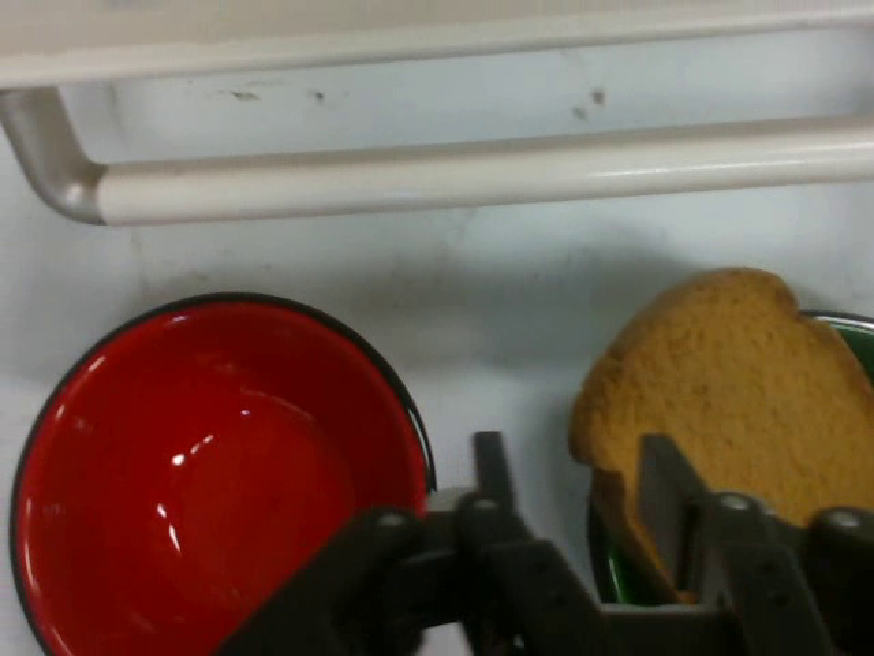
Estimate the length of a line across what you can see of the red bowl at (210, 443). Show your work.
True size ≈ 15.5 cm
Edge pixels: (17, 588), (373, 351)
Size in the image = √((373 - 17)² + (588 - 351)²) = 428 px
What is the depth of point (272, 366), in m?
0.34
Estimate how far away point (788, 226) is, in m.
0.37
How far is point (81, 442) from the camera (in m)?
0.32
